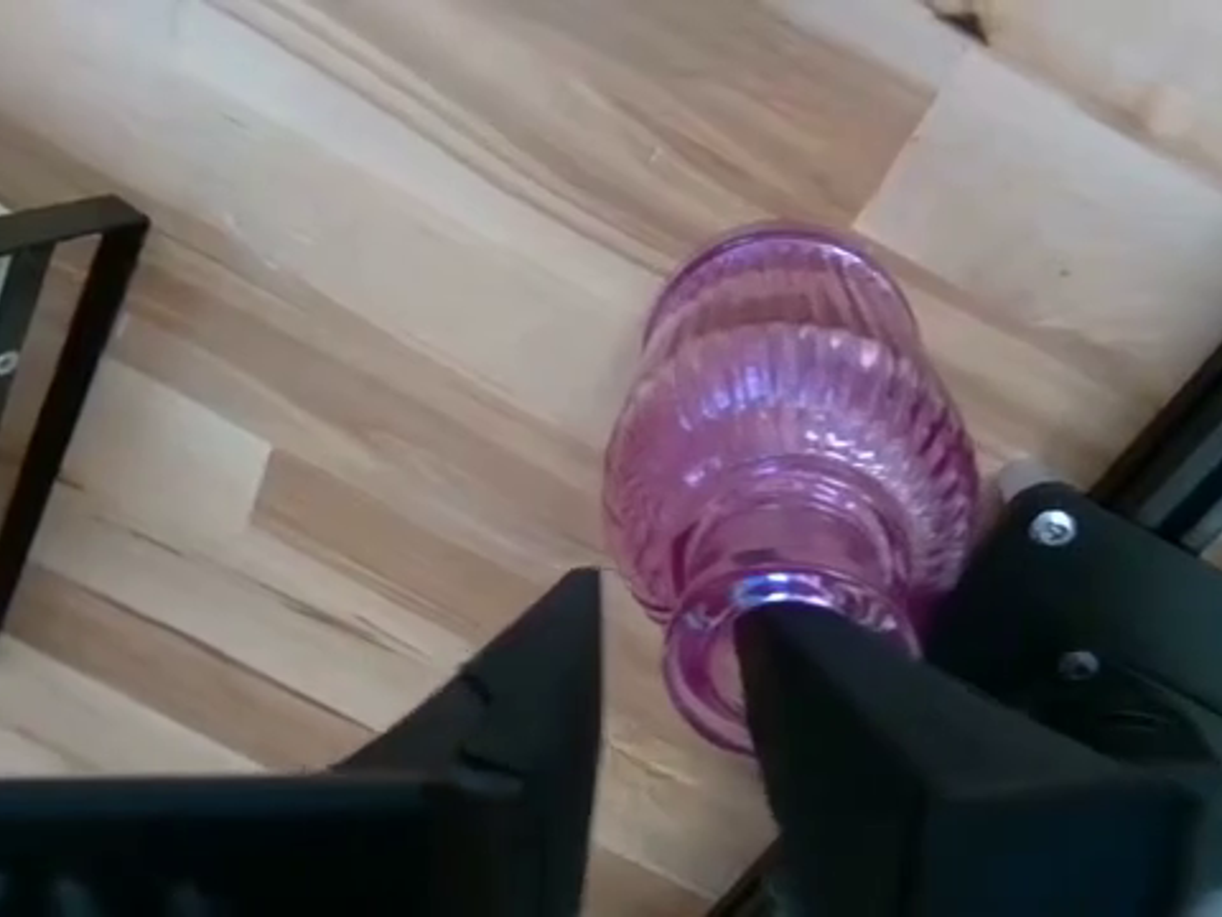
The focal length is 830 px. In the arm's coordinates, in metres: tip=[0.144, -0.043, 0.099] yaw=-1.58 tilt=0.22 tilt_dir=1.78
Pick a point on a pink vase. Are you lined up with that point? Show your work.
Pink vase: pixel (810, 497)
Going straight down, the gripper lands at: (686, 601)
Gap right in the picture ≈ 0.015 m
Gap up in the picture ≈ 0.015 m
Picture right, in the arm's axes = (cos(yaw), sin(yaw)) = (cos(-1.58), sin(-1.58)) = (-0.009, -1.000)
Picture up, in the arm's axes = (-sin(yaw), cos(yaw)) = (1.000, -0.009)
Move = gap right × picture right + gap up × picture up = 0.015 × (-0.009, -1.000) + 0.015 × (1.000, -0.009) = (0.015, -0.015) m
New position = tip + move = (0.144, -0.043) + (0.015, -0.015) = (0.159, -0.058) m
Length of the move = √(0.015² + (-0.015)²) = 0.021 m
Lined up (within 0.02 m)? 0.021 ≥ 0.02, so no
